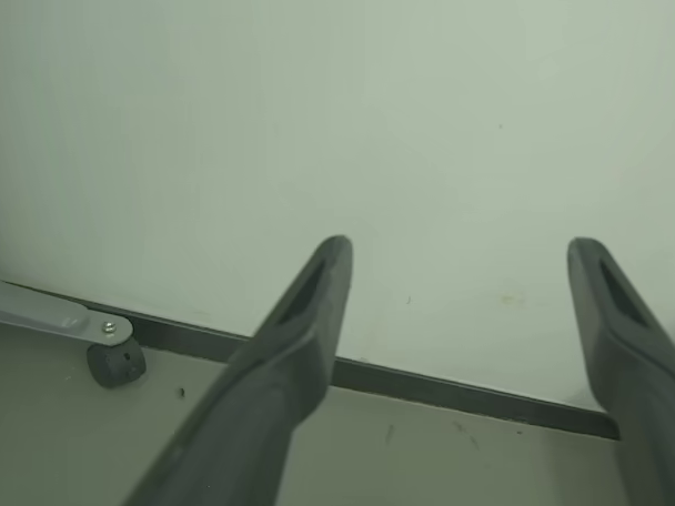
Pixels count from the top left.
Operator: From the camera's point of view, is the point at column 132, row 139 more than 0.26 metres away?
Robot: yes
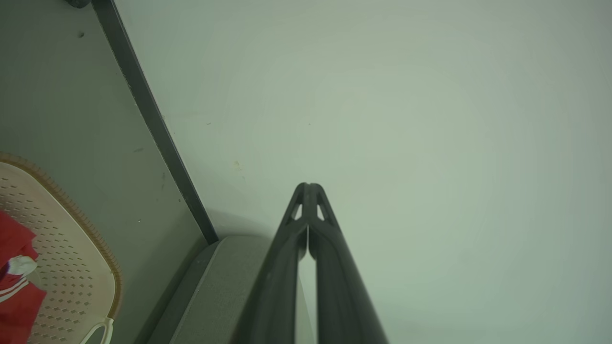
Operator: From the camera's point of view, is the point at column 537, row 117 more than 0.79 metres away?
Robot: no
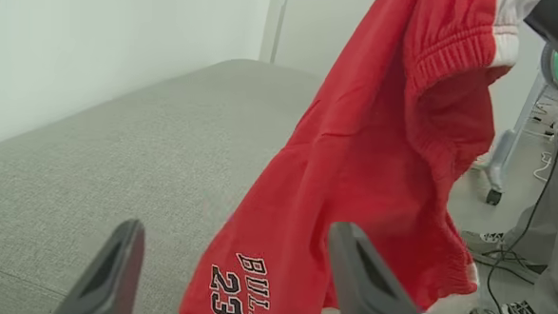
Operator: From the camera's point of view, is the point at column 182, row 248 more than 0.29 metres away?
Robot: yes
